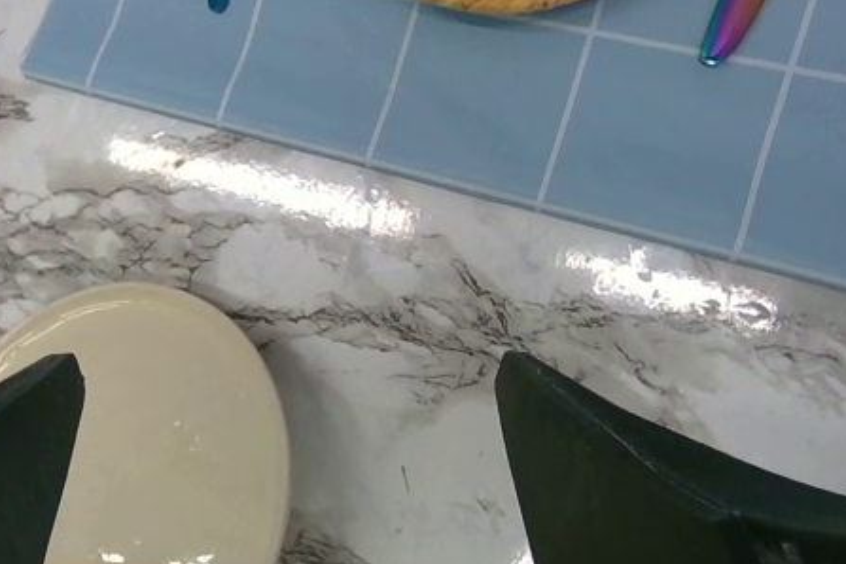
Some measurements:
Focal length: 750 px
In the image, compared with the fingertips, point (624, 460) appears lower.
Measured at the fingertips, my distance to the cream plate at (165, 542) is 10 inches.
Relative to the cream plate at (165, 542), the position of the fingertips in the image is higher.
